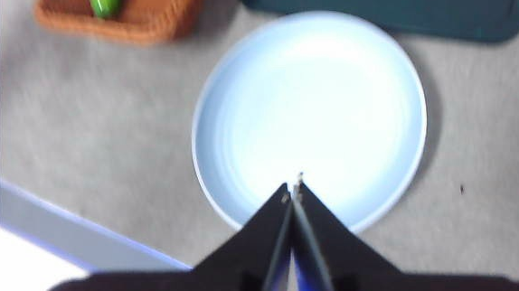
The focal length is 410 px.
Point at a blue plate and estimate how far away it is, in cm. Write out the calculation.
Pixel: (316, 95)
Endpoints: (195, 118), (425, 123)
Size in the image = √((425 − 195)² + (123 − 118)²) = 230 px
Real size ≈ 20.2 cm
Depth = focal length × real size / size in the image = 410 × 20.2 / 230 = 36.0 cm
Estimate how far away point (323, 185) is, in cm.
33.3
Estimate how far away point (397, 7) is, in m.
0.360
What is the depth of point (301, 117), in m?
0.359
